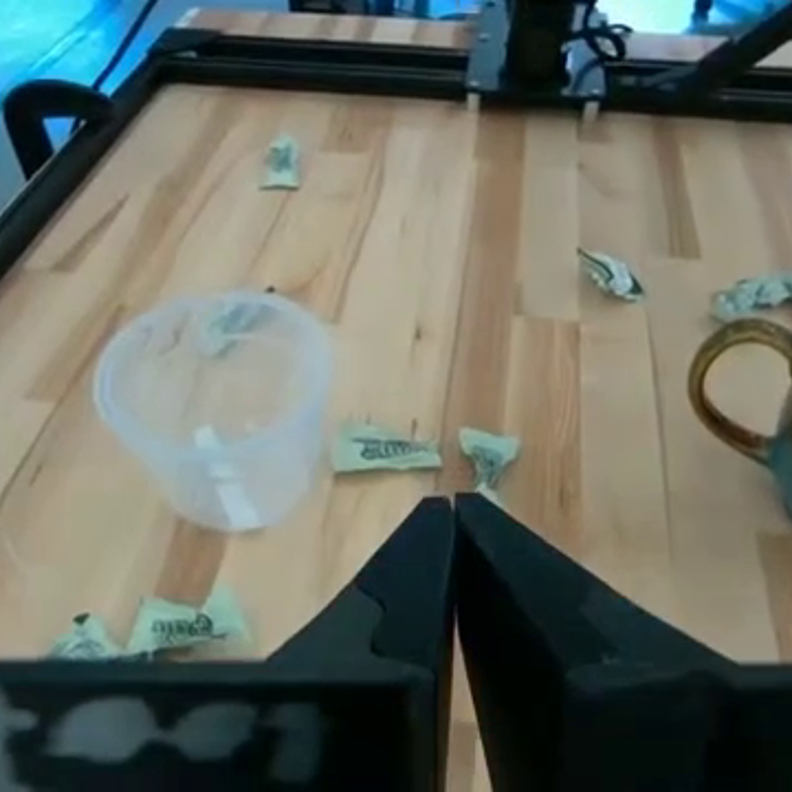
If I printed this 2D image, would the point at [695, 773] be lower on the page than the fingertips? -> Yes.
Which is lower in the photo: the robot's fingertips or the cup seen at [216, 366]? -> The robot's fingertips.
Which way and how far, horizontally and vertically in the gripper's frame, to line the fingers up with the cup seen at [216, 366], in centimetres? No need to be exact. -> Left: 11 centimeters and down: 6 centimeters.
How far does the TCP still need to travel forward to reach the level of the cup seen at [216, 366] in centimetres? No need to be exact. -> 27 centimeters.
